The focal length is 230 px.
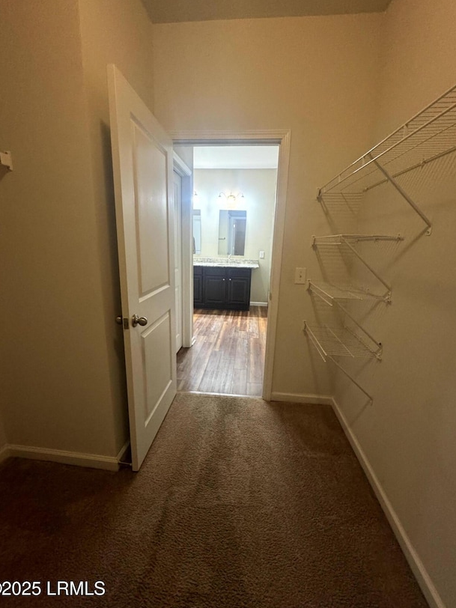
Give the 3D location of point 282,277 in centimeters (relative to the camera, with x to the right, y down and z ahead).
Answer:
(42, -21, 181)

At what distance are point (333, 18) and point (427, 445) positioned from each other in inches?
95.0

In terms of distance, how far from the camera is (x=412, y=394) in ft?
3.55

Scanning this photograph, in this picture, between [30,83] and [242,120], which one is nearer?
[30,83]

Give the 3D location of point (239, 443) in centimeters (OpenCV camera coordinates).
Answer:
(8, 95, 162)

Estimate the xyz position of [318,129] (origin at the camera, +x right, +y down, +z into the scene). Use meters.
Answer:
(0.61, -1.19, 1.55)

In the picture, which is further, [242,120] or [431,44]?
[242,120]

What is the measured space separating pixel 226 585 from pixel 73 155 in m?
1.91

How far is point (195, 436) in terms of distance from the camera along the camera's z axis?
1.65m

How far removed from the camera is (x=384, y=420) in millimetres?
1287

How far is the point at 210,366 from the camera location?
262 cm

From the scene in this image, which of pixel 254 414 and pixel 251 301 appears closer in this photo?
pixel 254 414

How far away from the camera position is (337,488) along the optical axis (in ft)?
4.41

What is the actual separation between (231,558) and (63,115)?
205 centimetres

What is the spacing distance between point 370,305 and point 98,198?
5.39ft

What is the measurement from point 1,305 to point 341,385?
2.25m

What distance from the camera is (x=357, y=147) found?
5.12 ft

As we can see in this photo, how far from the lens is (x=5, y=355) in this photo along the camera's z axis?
130 cm

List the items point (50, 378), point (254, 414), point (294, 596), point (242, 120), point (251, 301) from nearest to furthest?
point (294, 596) < point (50, 378) < point (242, 120) < point (254, 414) < point (251, 301)

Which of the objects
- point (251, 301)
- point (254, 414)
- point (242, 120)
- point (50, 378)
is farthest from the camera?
point (251, 301)

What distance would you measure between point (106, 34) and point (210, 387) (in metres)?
2.41

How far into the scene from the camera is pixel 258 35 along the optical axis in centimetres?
146

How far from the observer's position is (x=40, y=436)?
55.7 inches
